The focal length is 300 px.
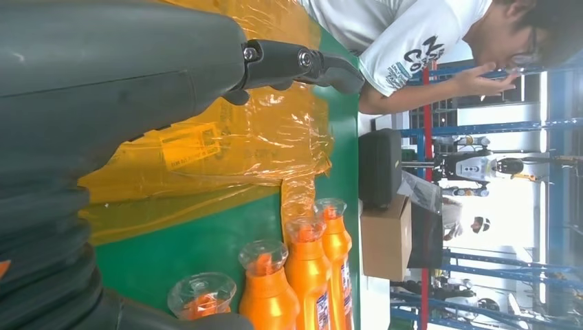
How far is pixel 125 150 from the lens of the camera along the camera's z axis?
0.797 feet

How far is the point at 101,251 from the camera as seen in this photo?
22.8cm

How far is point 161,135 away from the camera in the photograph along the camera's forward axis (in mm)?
273

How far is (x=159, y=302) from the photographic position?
10.77 inches

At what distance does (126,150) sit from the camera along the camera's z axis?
0.24m
